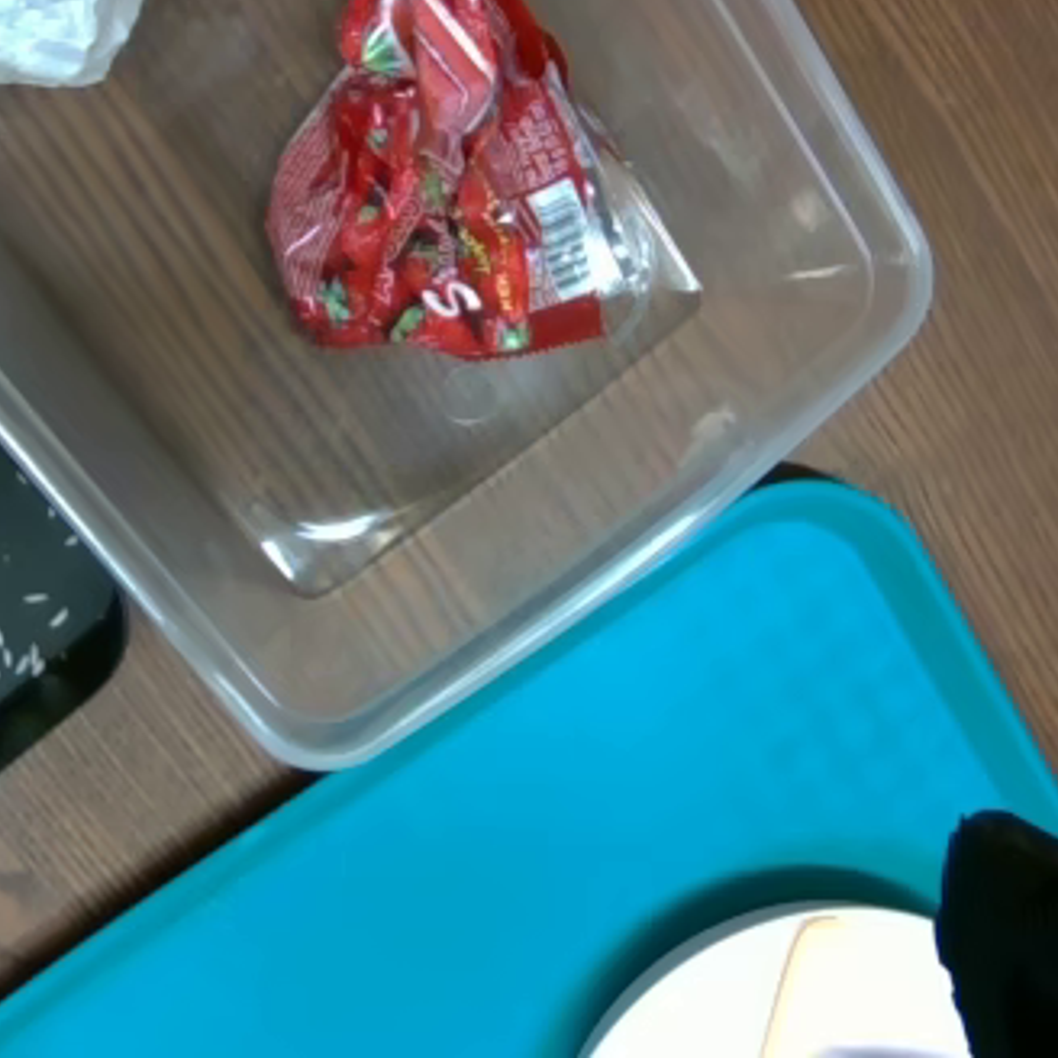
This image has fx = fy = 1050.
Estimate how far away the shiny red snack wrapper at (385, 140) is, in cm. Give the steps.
Physical span ≈ 8.5 cm
Edge pixels: (281, 160), (576, 104)
Span in the image = √((576 − 281)² + (160 − 104)²) = 300 px
Depth = focal length × physical span / span in the image = 1050 × 8.5 / 300 = 29.8 cm
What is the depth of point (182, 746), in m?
0.32
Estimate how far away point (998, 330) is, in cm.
34.9
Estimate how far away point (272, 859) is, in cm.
32.7
